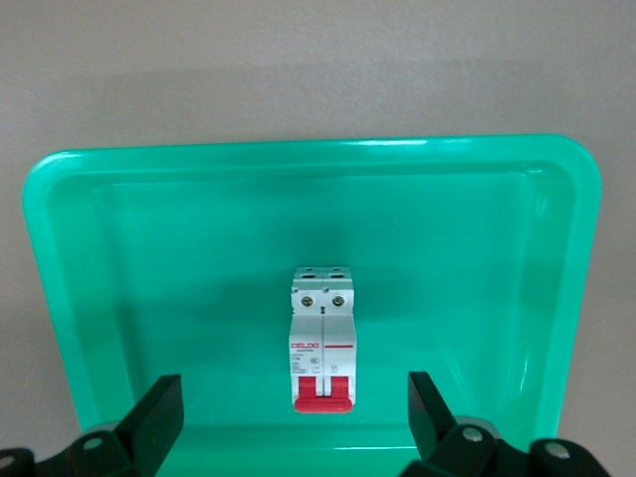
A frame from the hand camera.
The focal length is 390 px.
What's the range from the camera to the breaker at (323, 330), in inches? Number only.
8.2

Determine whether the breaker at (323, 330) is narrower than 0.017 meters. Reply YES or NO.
NO

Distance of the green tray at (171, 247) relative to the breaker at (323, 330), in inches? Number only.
4.7

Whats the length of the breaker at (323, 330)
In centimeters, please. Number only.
8.6

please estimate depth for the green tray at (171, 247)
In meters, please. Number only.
0.256

